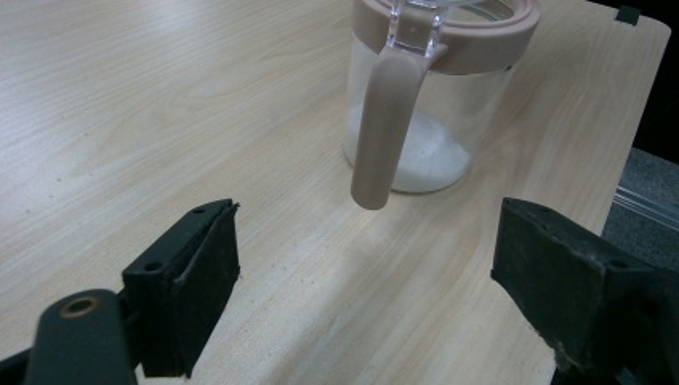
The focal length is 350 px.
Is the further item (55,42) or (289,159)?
(55,42)

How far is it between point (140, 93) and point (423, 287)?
22.6cm

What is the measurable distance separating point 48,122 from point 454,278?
0.257 meters

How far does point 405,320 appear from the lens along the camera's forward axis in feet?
0.494

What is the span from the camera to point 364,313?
15.1 cm

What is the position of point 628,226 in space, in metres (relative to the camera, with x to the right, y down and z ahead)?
(0.757, 0.089, 0.904)

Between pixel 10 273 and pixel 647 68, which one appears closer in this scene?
pixel 10 273

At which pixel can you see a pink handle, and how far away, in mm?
(385, 127), 128 mm

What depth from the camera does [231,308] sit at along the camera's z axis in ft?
0.489

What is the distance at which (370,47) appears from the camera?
0.145 meters

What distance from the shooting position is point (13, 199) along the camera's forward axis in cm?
17.7

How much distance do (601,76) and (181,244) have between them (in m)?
0.359

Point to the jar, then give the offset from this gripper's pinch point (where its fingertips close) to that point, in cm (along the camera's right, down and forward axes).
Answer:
[436,97], offset (3.2, -4.9, 3.6)

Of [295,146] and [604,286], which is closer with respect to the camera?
[604,286]

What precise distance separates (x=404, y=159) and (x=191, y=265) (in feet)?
0.420

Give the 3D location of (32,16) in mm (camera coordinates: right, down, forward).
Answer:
(-267, -153, 302)

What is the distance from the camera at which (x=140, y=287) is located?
0.207 ft

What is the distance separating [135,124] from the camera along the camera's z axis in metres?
0.221

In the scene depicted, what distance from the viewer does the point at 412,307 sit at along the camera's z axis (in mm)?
155
